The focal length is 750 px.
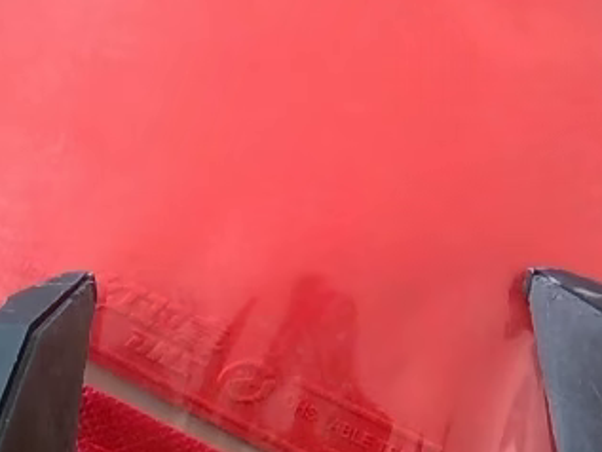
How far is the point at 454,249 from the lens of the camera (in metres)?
0.136

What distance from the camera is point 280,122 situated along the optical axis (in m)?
0.143

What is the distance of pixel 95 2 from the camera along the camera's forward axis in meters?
0.151

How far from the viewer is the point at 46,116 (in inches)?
5.72

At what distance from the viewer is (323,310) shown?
13.3 cm

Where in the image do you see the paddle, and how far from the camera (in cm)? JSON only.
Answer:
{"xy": [299, 84], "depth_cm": 14.5}

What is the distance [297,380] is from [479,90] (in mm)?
64

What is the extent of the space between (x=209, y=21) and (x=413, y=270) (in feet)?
0.207

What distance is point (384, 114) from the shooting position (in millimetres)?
143

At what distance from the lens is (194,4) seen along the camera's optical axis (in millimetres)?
150

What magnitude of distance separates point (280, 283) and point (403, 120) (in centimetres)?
3.9

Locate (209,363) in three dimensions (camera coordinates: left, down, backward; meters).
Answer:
(0.016, 0.024, -0.131)

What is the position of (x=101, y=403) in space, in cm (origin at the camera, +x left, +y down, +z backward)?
(3.4, 3.1, -12.6)

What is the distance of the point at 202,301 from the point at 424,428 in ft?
0.146

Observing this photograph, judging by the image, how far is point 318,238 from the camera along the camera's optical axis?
136mm
